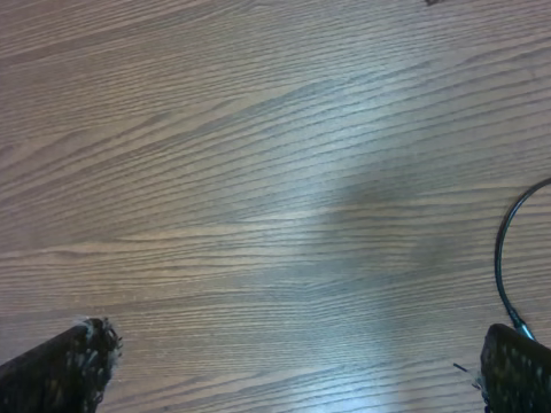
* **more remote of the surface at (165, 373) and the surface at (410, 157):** the surface at (165, 373)
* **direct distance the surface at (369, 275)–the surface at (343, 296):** 3.3 centimeters
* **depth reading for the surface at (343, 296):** 36.8 centimeters
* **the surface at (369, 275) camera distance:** 36.0 centimeters
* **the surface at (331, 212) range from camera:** 36.2 centimeters
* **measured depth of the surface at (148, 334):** 42.0 centimeters
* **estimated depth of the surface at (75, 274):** 43.1 centimeters
